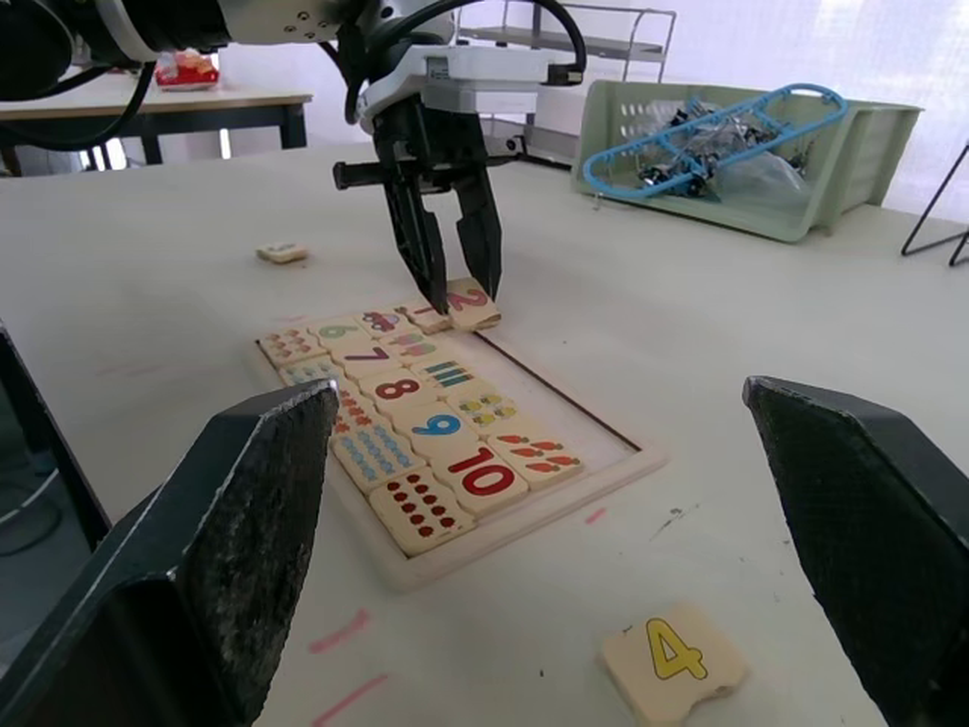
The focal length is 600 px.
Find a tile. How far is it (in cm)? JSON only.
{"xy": [415, 506], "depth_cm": 22.1}
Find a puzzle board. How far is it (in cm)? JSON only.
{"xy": [526, 446], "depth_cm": 25.4}
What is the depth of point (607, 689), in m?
0.166
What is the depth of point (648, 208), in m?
0.608
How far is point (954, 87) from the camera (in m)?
0.650
